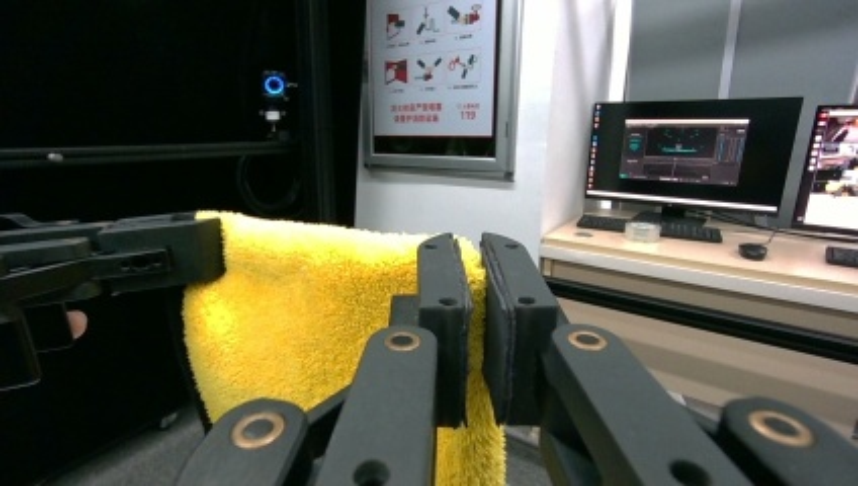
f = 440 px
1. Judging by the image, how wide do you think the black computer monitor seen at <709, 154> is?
Around 356 mm, I'd say.
